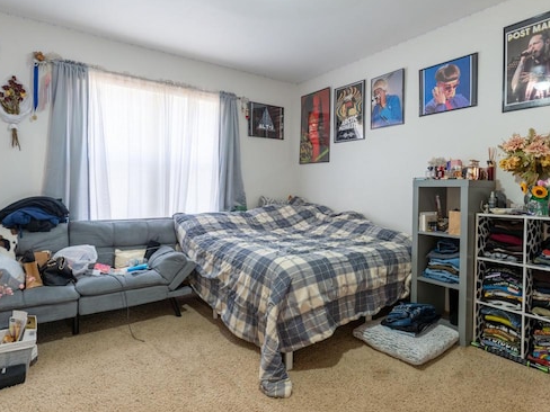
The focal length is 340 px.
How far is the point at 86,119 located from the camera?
137 inches

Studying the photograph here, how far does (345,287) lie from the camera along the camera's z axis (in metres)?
2.33

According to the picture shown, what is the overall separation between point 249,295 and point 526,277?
1.87 metres

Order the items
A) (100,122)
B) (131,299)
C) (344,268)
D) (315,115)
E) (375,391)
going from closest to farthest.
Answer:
(375,391) → (344,268) → (131,299) → (100,122) → (315,115)

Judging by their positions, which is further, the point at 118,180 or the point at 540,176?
the point at 118,180

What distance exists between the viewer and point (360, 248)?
8.71 ft

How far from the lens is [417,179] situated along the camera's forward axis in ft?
8.88

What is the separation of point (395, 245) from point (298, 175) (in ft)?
7.20

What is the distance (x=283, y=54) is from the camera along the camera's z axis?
3.68 metres

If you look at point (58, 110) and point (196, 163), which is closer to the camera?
point (58, 110)

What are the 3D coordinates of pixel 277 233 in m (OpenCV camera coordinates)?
(0.05, 0.29, 3.63)

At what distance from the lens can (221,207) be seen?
4.19m

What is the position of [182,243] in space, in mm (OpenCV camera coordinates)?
(-931, 381, 3578)

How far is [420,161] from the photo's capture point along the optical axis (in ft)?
10.2

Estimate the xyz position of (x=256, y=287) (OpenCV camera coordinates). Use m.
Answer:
(-0.11, 0.55, 2.31)

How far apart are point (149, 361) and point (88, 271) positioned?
109cm

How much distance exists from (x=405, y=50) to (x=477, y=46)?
2.41 feet

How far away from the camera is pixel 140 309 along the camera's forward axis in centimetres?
332

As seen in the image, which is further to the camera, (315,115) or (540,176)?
(315,115)

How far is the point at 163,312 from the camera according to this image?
3253 mm

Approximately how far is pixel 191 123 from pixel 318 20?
188cm

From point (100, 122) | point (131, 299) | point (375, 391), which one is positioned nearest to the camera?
point (375, 391)

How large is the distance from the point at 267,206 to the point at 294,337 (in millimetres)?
2202
